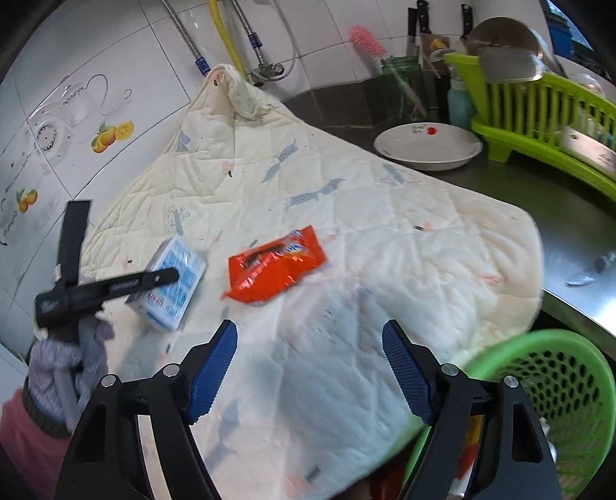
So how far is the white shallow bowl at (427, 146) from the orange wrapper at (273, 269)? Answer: 35.1 cm
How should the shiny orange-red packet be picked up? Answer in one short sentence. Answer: Grip it gently so that the packet isn't crushed or torn.
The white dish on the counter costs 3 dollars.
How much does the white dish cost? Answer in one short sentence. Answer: The white dish costs 3 dollars.
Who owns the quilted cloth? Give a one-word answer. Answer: Unknown
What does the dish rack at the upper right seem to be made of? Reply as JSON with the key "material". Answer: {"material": "plastic"}
